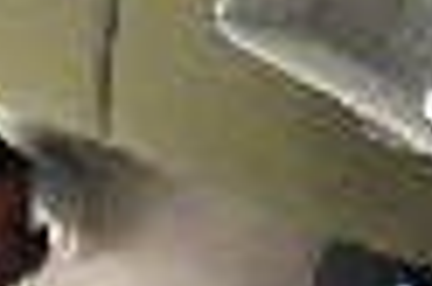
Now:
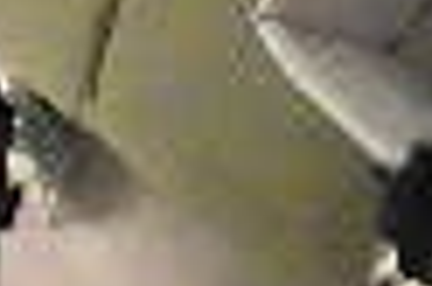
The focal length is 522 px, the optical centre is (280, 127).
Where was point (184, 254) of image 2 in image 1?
[203, 248]
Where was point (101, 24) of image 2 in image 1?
[101, 58]
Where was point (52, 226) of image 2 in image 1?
[79, 261]
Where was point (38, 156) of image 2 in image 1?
[53, 206]
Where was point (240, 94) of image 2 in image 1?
[220, 83]
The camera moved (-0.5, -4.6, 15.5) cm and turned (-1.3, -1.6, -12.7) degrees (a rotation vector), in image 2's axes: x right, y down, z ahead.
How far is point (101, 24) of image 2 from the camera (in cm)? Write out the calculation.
In image 1: (101, 58)
Lens distortion: too large to triangulate
Depth by eye ≈ 50.7 cm
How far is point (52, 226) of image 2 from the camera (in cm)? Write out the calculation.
In image 1: (79, 261)
Lens distortion: too large to triangulate
Depth by eye ≈ 132.1 cm
